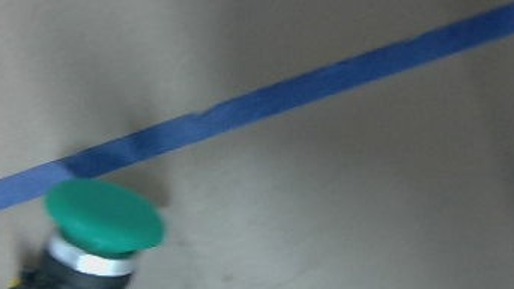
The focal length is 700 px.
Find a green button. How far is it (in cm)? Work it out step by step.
Location: (99, 215)
Edges: (45, 199), (162, 238)
Size in the image = √((162 − 45)² + (238 − 199)²) = 123 px
True size ≈ 3.7 cm
Distance = focal length × true size ÷ size in the image = 700 × 3.7 ÷ 123 = 21.1 cm
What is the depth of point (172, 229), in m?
0.24
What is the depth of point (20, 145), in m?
0.23
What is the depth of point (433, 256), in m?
0.25
